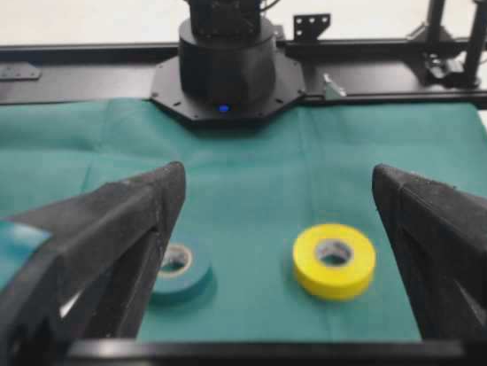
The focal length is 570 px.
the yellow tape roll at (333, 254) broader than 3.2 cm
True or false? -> true
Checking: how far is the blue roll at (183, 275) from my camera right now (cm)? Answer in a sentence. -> The z-distance from the camera to the blue roll at (183, 275) is 49.9 cm.
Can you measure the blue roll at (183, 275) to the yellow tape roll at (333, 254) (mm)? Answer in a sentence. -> The blue roll at (183, 275) and the yellow tape roll at (333, 254) sit about 140 mm from each other.
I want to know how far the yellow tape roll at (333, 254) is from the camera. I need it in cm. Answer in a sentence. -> The yellow tape roll at (333, 254) sits 53.3 cm from the camera.
